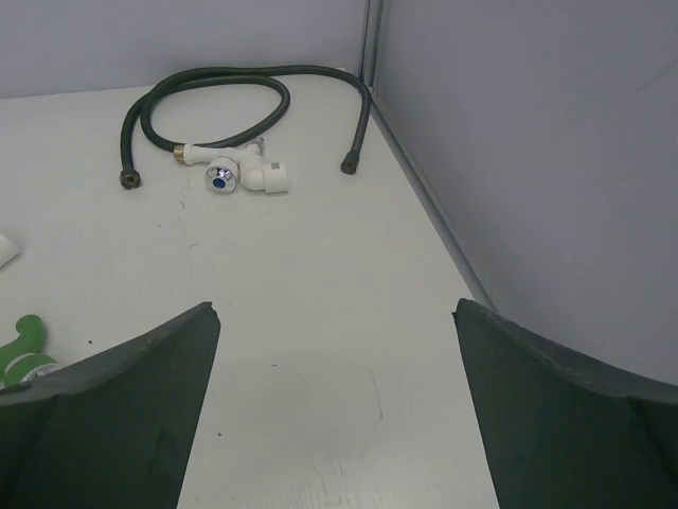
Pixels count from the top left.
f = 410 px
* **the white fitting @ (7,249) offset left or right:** left 14 in
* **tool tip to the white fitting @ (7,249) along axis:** 8 in
